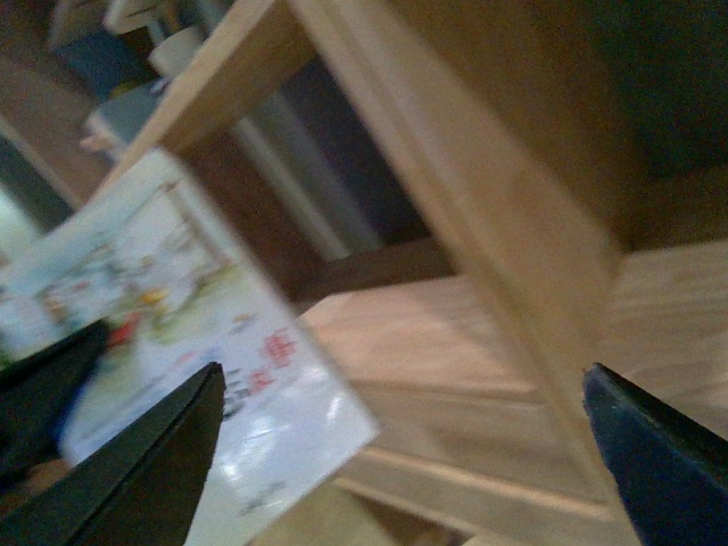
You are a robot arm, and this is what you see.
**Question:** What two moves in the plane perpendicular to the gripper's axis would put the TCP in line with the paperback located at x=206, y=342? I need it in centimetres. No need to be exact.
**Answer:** 9 cm left, then 7 cm down

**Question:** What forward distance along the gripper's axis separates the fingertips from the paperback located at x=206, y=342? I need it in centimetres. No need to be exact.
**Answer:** approx. 10 cm

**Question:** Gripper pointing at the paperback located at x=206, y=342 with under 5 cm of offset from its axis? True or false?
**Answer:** false

